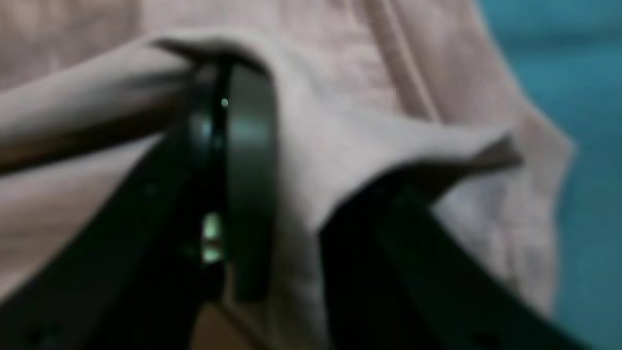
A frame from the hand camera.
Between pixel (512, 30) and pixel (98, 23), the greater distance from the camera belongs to pixel (98, 23).
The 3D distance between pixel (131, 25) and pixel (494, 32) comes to 11.0 cm.
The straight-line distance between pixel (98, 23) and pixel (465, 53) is 11.6 cm.
